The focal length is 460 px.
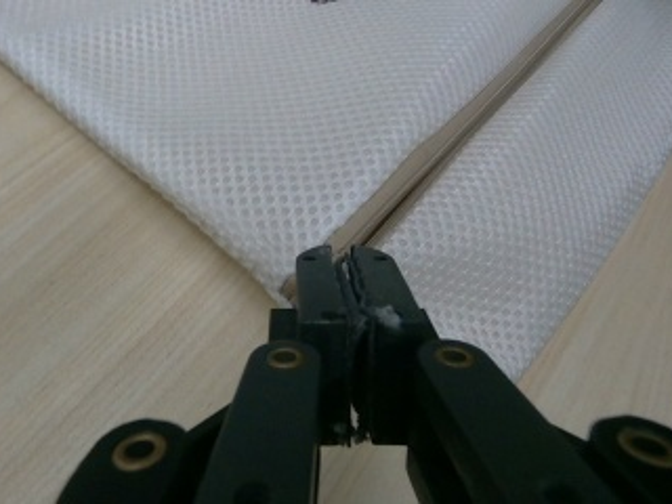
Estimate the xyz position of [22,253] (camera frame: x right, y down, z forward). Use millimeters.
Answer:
(-98, 0, 134)

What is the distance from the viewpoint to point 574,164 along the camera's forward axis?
19.1 centimetres

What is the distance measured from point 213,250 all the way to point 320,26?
123 millimetres

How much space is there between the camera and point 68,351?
0.123m

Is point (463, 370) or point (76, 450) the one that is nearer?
point (463, 370)

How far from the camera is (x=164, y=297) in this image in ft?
0.447

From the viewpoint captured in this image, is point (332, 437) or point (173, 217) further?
point (173, 217)

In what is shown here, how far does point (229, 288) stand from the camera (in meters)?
0.143

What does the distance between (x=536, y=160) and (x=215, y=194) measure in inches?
4.97

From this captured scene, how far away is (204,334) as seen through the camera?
5.27 inches

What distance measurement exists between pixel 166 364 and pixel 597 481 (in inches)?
4.30

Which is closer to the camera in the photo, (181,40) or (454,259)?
(454,259)

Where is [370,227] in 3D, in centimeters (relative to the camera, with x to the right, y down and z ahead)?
(1.2, -0.9, 16.4)

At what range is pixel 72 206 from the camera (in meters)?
0.144

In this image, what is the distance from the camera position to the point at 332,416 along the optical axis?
82mm

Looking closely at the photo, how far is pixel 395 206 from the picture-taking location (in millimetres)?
171

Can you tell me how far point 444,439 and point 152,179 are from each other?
13.0 cm
